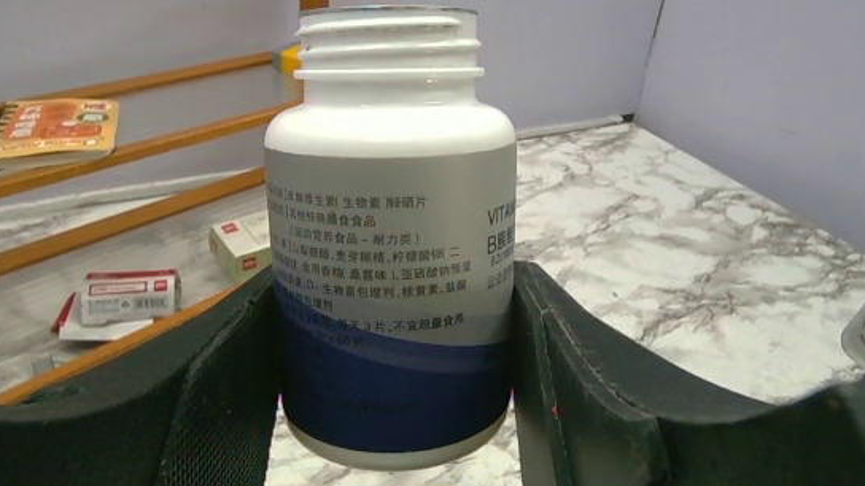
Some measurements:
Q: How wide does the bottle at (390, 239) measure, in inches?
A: 1.8 inches
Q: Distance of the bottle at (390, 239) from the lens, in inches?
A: 4.2 inches
